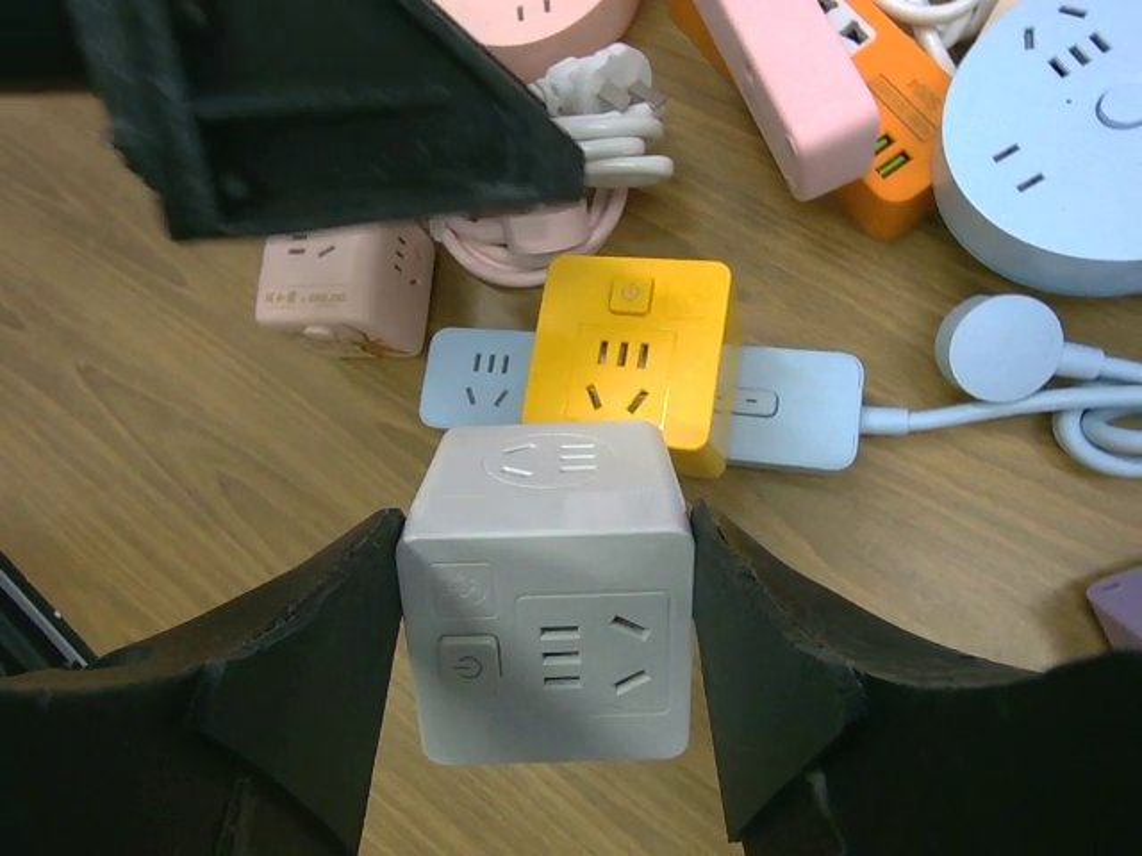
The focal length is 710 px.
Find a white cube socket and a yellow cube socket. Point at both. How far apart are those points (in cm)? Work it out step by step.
White cube socket: at (545, 553), depth ≈ 13.4 cm
Yellow cube socket: at (636, 334), depth ≈ 21.3 cm
Gap across the image ≈ 5.8 cm
Depth gap = 21.3 − 13.4 = 7.9 cm
Distance = √(gap across the image² + depth gap²) = √(5.8² + 7.9²) = 9.8 cm
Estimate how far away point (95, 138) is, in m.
0.42
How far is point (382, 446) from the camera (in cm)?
32.8
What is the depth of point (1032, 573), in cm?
24.9
